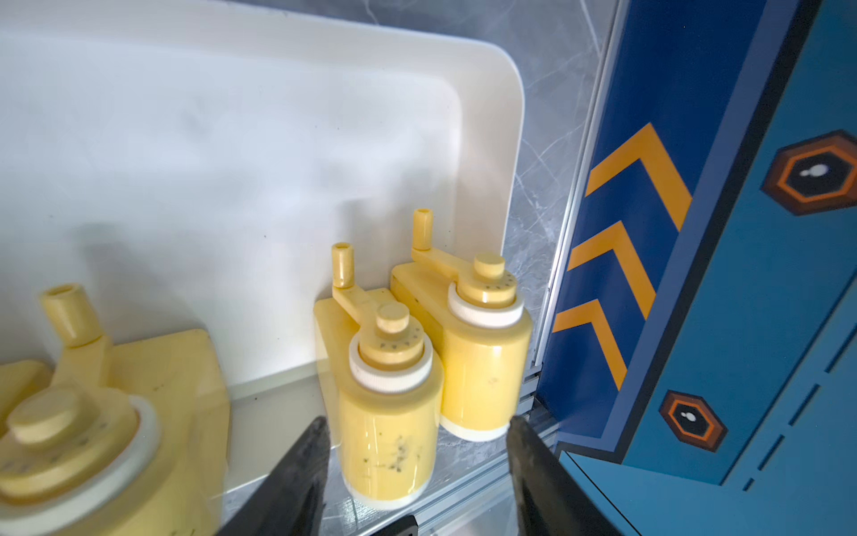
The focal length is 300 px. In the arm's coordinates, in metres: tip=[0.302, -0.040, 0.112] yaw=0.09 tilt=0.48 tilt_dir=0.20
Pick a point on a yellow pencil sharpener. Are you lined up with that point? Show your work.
Yellow pencil sharpener: at (114, 441)
Spot straight below the gripper: (391, 377)
Gap right in the picture: about -0.081 m
Gap up in the picture: about 0.007 m (measured in the arm's xy plane; from this camera angle, the point appears below the landing spot)
Picture right, in the arm's axes = (cos(yaw), sin(yaw)) = (cos(0.09), sin(0.09)) = (0.996, 0.090)
Picture up, in the arm's axes = (-sin(yaw), cos(yaw)) = (-0.090, 0.996)
Move = gap right * picture right + gap up * picture up = -0.081 * (0.996, 0.090) + 0.007 * (-0.090, 0.996) = (-0.081, 0.000) m
Target = tip + move = (0.302, -0.040) + (-0.081, 0.000) = (0.221, -0.040) m
Length of the move = sqrt((-0.081)^2 + 0.000^2) = 0.081 m
Lined up (within 0.02 m)? 0.081 >= 0.02, so no
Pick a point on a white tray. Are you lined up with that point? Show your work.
White tray: at (215, 136)
Spot straight below the gripper: (391, 377)
Gap right in the picture: about -0.046 m
Gap up in the picture: about 0.079 m
Picture right, in the arm's axes = (cos(yaw), sin(yaw)) = (cos(0.09), sin(0.09)) = (0.996, 0.090)
Picture up, in the arm's axes = (-sin(yaw), cos(yaw)) = (-0.090, 0.996)
Move = gap right * picture right + gap up * picture up = -0.046 * (0.996, 0.090) + 0.079 * (-0.090, 0.996) = (-0.053, 0.075) m
Target = tip + move = (0.302, -0.040) + (-0.053, 0.075) = (0.249, 0.035) m
Length of the move = sqrt((-0.053)^2 + 0.075^2) = 0.092 m
Lined up (within 0.02 m)? 0.092 >= 0.02, so no
